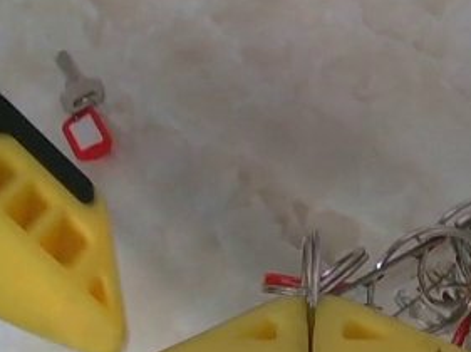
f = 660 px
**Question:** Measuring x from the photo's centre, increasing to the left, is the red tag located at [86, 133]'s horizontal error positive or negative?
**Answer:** positive

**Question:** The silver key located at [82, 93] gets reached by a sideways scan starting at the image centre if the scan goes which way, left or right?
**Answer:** left

